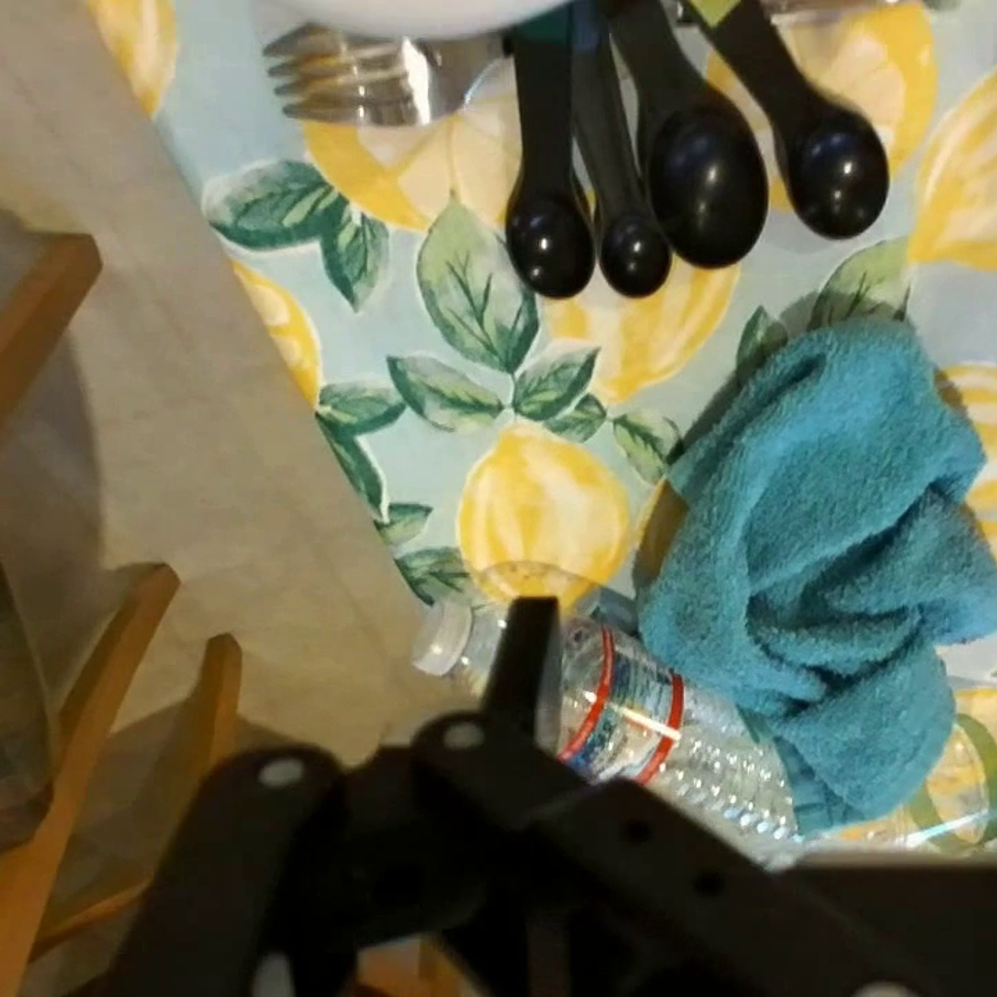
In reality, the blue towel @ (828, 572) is 13.5 centimetres wide.
